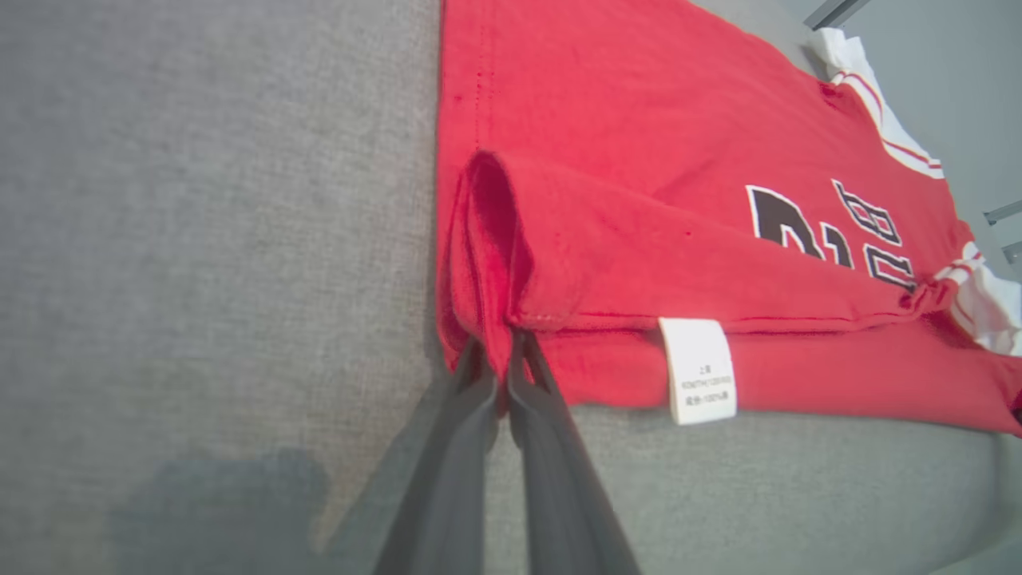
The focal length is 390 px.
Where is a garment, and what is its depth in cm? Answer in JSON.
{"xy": [679, 182], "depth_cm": 16.2}
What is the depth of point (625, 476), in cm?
13.1
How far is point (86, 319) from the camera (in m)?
0.080
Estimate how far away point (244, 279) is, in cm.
9.3
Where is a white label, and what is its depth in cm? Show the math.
Pixel: (704, 394)
Edges: (692, 319), (706, 421)
Apparent size = √((706 − 692)² + (421 − 319)²) = 103 px
Real size ≈ 3.3 cm
Depth = focal length × real size / apparent size = 390 × 3.3 / 103 = 12.5 cm
